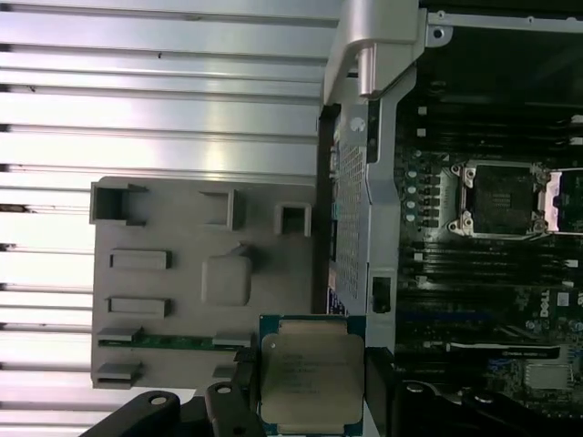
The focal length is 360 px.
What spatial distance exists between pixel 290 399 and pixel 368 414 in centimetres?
3.3

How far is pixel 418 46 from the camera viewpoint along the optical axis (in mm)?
198

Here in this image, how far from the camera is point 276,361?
0.474ft

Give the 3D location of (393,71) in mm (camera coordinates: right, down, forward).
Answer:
(56, -84, 198)

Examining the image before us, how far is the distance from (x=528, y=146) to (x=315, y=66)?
0.735ft

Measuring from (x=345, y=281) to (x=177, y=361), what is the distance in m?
0.204

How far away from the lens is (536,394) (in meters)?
0.353

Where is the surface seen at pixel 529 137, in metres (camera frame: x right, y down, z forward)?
(0.233, -0.084, 0.349)

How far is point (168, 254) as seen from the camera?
34.8cm

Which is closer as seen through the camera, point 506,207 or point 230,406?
point 230,406

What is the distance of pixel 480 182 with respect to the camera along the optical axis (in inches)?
13.69

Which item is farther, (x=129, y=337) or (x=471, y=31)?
(x=129, y=337)

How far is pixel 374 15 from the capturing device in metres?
0.194

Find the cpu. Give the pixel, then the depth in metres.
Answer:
(310, 377), 0.144 metres

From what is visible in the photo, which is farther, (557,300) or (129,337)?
(557,300)

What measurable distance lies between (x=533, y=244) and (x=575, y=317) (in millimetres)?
85

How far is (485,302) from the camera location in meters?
0.352

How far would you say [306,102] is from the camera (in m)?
0.362
